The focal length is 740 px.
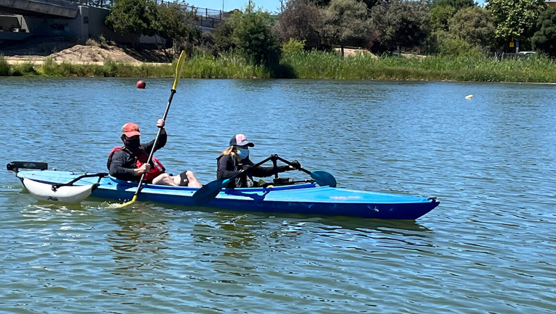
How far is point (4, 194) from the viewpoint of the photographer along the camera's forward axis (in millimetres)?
12181

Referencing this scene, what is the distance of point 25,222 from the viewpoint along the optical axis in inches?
409

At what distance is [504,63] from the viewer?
163 ft

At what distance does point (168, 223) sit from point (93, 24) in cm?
4776

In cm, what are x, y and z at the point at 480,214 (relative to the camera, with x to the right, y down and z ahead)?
(311, 88, 1134)

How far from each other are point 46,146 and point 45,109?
8377 millimetres

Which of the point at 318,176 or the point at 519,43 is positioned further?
the point at 519,43

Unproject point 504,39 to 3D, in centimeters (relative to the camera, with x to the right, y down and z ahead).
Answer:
(2153, -1116, 6999)

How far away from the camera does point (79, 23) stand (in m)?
54.3

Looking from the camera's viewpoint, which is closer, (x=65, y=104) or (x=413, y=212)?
(x=413, y=212)

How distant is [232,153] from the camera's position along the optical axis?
1088 centimetres

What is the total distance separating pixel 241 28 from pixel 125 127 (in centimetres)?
3797

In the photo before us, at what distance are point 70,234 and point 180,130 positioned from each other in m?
11.2

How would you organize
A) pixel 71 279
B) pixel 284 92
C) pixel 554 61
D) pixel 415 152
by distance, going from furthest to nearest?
pixel 554 61
pixel 284 92
pixel 415 152
pixel 71 279

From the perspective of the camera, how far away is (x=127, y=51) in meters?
54.7

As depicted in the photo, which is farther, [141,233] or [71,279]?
[141,233]

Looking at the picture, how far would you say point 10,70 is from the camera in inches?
1566

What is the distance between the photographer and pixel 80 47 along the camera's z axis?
5132cm

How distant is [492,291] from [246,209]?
412 centimetres

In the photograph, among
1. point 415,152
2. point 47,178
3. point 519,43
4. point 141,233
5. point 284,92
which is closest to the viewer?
point 141,233

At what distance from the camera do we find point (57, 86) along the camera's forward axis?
115 ft

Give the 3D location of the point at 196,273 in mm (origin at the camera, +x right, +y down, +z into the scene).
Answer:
(-914, 1303, 8242)

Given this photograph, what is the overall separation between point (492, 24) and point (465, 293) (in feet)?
215
